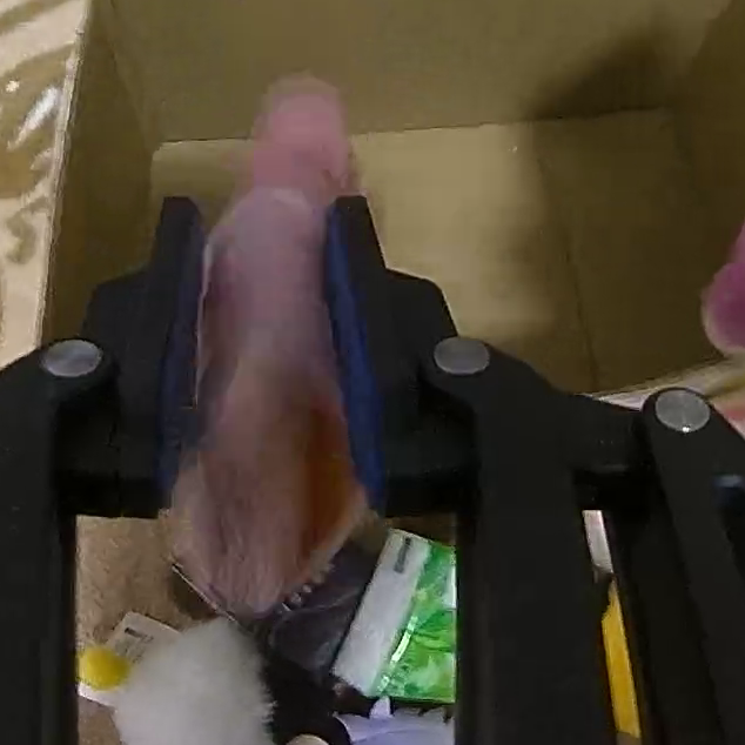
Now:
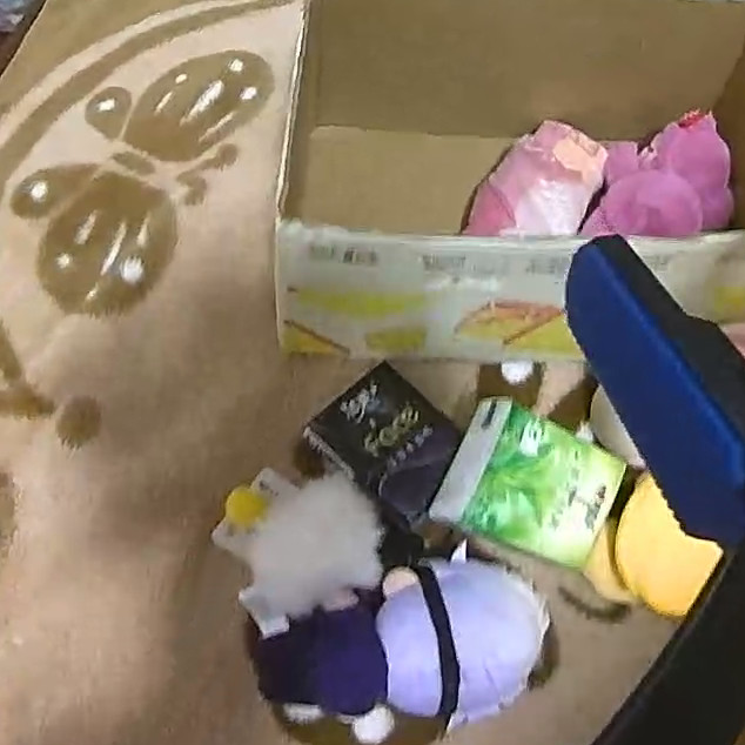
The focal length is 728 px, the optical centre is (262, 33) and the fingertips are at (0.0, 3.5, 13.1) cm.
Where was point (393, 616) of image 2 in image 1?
out of view
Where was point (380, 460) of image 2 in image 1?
[267, 606]
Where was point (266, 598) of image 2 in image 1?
out of view
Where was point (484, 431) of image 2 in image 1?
[396, 577]
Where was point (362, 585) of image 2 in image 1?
out of view
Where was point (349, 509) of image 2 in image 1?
[230, 678]
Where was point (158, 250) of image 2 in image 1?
out of view
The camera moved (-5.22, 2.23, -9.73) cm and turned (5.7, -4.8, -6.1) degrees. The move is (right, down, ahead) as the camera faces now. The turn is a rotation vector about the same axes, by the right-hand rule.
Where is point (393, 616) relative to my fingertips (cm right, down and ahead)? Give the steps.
In image 1: out of view, so can't triangulate
Depth: about 19.8 cm
Right of the camera: about 4.8 cm
Down from the camera: about 21.3 cm
From the fingertips = (right, down, depth) - fingertips = (4.8, 21.3, 19.8) - (0.0, 3.5, 13.1) = (4.8, 17.8, 6.7) cm
Would closing now pinch that exact spot? no
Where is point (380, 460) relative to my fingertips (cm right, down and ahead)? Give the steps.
In image 1: (267, 606)
Lens distortion: too large to triangulate
Depth: about 25.3 cm
Right of the camera: about 4.7 cm
Down from the camera: about 17.1 cm
From the fingertips = (right, down, depth) - fingertips = (4.7, 17.1, 25.3) - (0.0, 3.5, 13.1) = (4.7, 13.6, 12.2) cm
Would closing now pinch that exact spot? no
